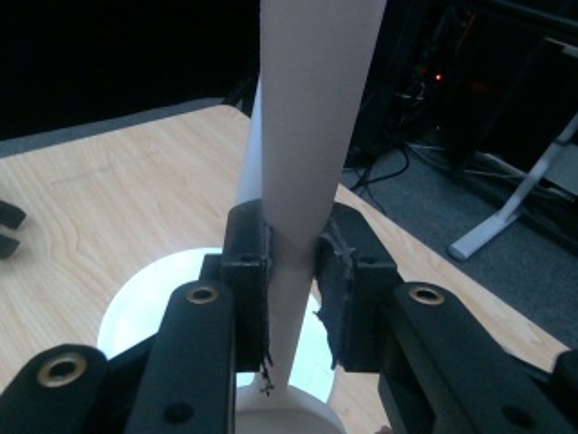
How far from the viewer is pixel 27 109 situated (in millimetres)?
1230

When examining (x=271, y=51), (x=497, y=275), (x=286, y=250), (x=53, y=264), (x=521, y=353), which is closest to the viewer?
(x=271, y=51)

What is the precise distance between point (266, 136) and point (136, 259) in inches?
14.40

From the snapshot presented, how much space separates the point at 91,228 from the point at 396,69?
142.1cm

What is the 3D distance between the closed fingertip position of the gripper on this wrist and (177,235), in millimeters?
351

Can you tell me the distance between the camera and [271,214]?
3.43 inches

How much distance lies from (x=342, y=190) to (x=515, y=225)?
1.444 metres

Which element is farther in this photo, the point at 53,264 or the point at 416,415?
the point at 53,264

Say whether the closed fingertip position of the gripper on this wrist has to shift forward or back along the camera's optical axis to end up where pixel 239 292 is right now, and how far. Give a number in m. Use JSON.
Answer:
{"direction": "back", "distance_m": 0.037}

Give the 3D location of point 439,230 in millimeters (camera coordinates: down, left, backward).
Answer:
(53, -583, -1591)

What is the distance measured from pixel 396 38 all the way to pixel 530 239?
0.964m

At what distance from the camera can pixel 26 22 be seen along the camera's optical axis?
3.613 feet

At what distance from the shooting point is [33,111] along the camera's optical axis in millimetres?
1245

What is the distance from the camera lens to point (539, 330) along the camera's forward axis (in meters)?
0.457

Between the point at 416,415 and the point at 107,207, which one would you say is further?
the point at 107,207

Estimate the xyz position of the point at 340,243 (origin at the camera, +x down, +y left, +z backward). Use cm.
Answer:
(0.6, -1.1, -8.5)

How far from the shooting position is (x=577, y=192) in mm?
1489

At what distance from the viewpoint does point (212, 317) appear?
0.211 feet

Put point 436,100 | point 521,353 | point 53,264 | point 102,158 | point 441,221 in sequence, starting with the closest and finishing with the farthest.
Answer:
1. point 53,264
2. point 521,353
3. point 102,158
4. point 441,221
5. point 436,100

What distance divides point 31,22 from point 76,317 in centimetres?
118.4

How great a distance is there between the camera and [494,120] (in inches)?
61.75

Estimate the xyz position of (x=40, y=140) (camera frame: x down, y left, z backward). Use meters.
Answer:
(-0.265, 0.857, -1.273)

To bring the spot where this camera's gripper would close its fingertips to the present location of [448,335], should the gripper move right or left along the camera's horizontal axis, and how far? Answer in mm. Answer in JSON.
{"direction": "right", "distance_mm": 27}

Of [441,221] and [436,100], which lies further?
[436,100]

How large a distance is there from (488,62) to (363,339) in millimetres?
1922

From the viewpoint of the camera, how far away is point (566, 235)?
1.712m

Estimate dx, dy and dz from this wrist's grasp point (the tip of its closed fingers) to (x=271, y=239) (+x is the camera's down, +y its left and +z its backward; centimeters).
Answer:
(-0.1, 0.2, 2.2)
